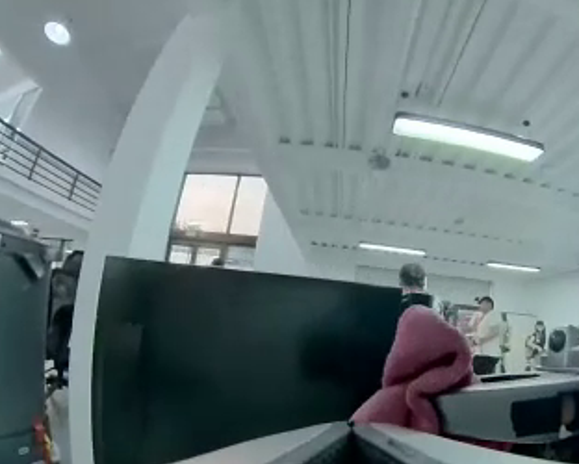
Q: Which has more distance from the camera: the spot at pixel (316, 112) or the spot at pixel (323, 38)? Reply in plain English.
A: In this photo, of the spot at pixel (323, 38) and the spot at pixel (316, 112), the more distant one is the spot at pixel (316, 112).
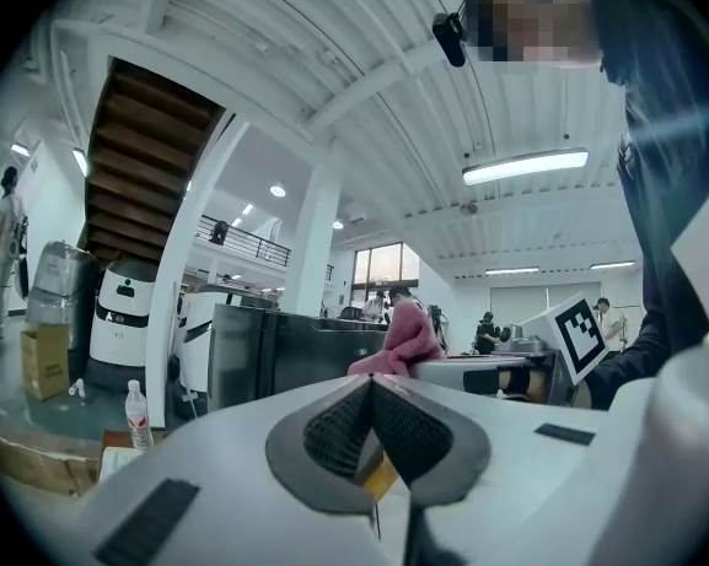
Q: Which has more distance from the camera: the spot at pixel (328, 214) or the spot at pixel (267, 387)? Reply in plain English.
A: In this photo, of the spot at pixel (267, 387) and the spot at pixel (328, 214), the more distant one is the spot at pixel (328, 214).
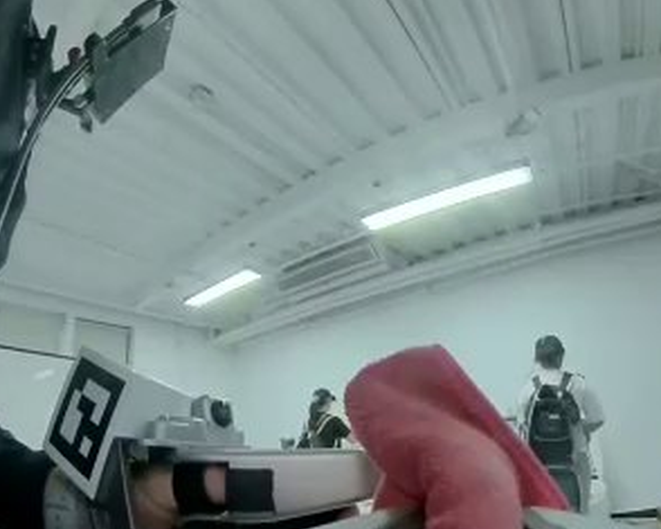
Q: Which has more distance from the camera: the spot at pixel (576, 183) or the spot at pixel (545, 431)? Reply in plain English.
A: In this photo, of the spot at pixel (545, 431) and the spot at pixel (576, 183), the more distant one is the spot at pixel (576, 183).
